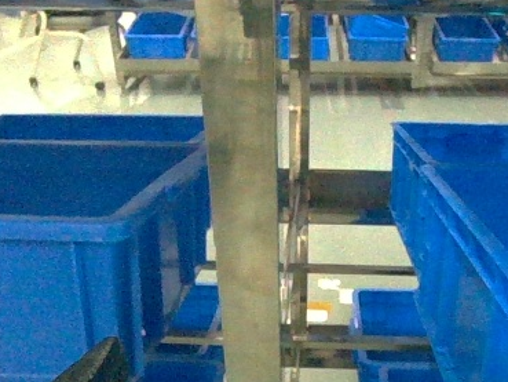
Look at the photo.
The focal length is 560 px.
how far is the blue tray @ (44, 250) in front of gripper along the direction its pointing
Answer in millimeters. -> 290 millimeters.
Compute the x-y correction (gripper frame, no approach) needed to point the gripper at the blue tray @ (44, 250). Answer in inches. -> Move the gripper 8.5 inches left and 6.4 inches down.
